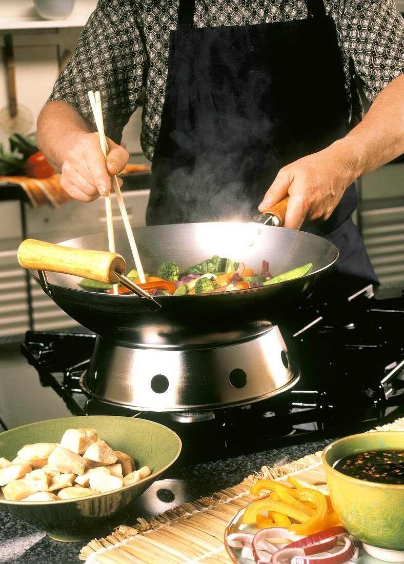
I'd like the distance from the camera to the red onion piece at (319, 537). Round it.
Answer: 93 cm
Report the depth value at the wooden chopstick at (108, 197). Round it.
Answer: 130 cm
How far away does the wok at (195, 308) sit from the point where this was shot? Round it.
Answer: 107 cm
